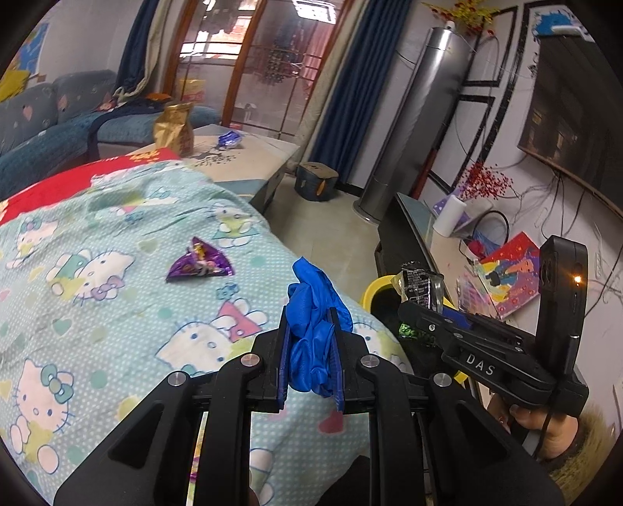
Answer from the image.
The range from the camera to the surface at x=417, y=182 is 1.82 m.
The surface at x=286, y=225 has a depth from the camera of 1.52 m.
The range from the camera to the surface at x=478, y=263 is 0.85 m.
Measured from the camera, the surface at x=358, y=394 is 0.06 m away.
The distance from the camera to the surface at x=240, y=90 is 1.95 m.
